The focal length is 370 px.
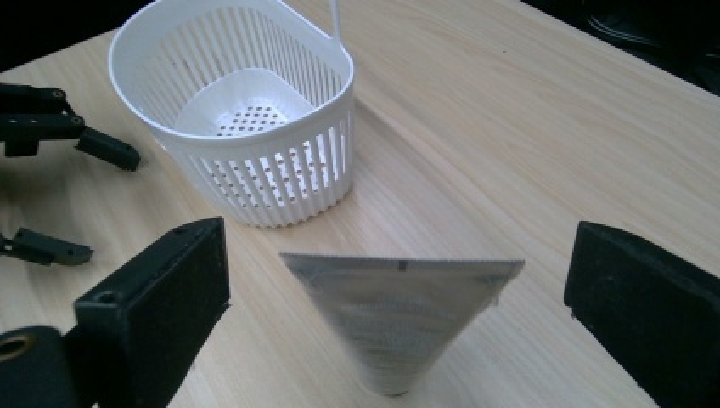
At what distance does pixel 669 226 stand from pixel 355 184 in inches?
8.81

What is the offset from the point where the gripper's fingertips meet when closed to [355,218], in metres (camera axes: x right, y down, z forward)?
(-0.011, 0.004, 0.155)

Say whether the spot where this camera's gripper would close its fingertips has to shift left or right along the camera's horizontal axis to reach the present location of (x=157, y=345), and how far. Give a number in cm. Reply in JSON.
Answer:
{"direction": "left", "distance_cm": 4.3}

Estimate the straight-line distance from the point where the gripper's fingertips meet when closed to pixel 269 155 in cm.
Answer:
10.1

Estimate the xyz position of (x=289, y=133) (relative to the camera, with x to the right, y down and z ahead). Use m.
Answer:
(-0.035, -0.035, 0.183)

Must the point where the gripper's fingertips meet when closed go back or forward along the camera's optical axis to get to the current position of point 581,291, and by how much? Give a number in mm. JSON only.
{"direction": "back", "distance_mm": 28}

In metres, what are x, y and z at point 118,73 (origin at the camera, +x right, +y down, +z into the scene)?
(-0.138, -0.074, 0.209)

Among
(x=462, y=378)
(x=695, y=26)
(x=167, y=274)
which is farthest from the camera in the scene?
(x=695, y=26)

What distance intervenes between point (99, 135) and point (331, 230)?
185 millimetres

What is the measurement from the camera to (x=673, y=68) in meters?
1.382

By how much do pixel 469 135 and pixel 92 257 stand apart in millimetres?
299

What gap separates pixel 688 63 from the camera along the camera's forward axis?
1.328m

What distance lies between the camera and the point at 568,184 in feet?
0.911

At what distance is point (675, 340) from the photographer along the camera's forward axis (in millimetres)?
64

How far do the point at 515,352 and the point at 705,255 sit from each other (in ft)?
0.496

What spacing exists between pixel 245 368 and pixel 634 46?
6.034 ft

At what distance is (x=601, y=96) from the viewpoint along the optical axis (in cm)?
32.8

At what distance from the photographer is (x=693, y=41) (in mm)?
1304

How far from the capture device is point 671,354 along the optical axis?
0.213ft

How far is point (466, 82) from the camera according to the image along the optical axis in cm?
34.4

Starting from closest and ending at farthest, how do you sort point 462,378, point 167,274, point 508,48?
1. point 167,274
2. point 462,378
3. point 508,48

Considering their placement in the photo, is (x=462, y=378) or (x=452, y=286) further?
(x=462, y=378)

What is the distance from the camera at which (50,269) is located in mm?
253

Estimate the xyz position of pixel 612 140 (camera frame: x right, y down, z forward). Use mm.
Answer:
(207, -52, 300)

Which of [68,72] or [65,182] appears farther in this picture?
[68,72]

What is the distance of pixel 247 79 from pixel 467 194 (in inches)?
8.20

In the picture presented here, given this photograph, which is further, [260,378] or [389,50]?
[389,50]
